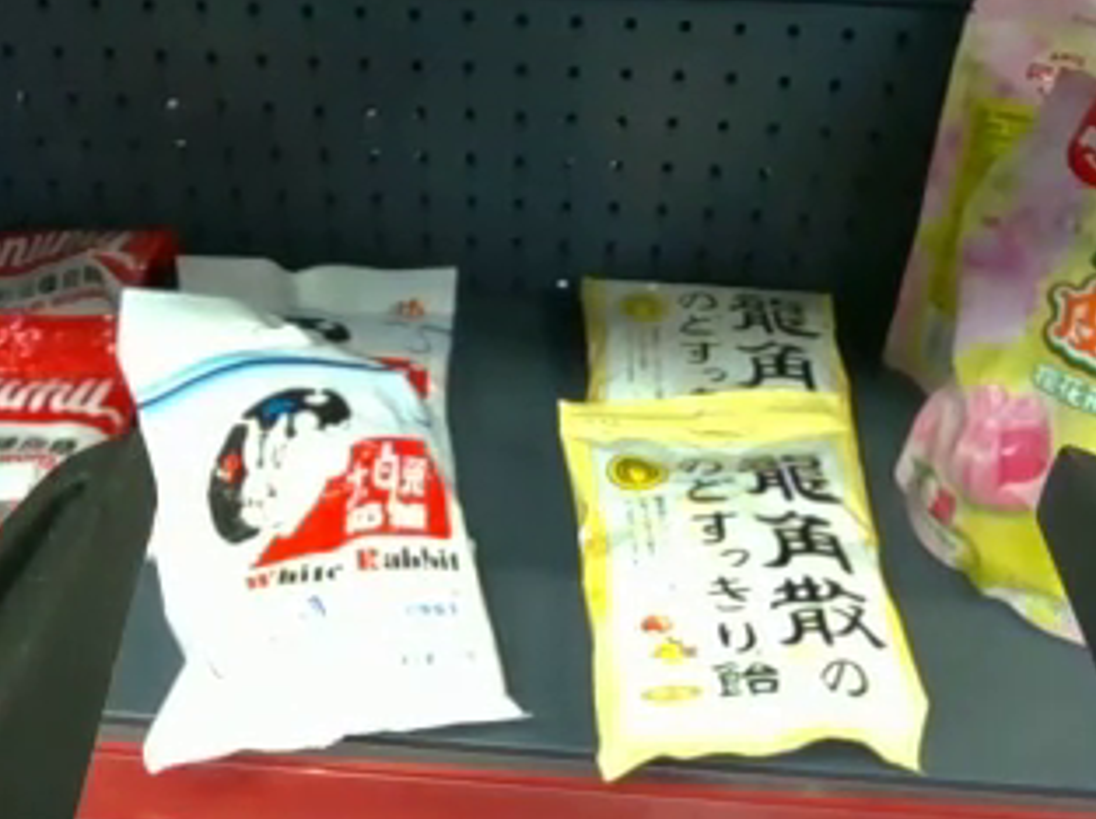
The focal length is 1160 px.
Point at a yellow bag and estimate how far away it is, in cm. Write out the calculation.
Pixel: (751, 649)
Edges: (588, 603), (877, 570)
Size in pixels = sqrt((877 - 588)**2 + (603 - 570)**2) = 291 px
Physical size ~ 12.1 cm
Depth = focal length * physical size / size in pixels = 1160 * 12.1 / 291 = 48.2 cm
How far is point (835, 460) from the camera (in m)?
0.520
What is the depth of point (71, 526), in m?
0.110
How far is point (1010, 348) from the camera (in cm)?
45.4
